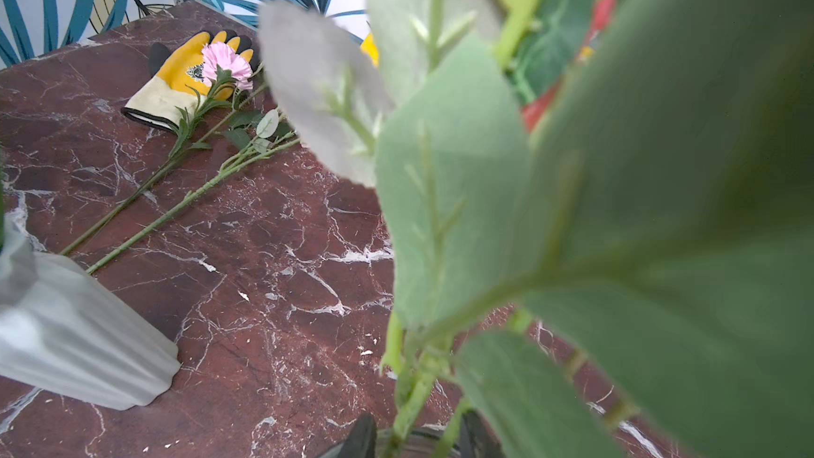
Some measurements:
How far apart are the jaw tips and the ribbed white vase at pixel x=58, y=336?

21.2 cm

Teleop check — nudging the hand 60 cm forward, would it still be short of the green stem at pixel x=237, y=167?

No

What's the left-right separation from the fingertips to the green stem at pixel x=237, y=167?

Left: 23.7 cm

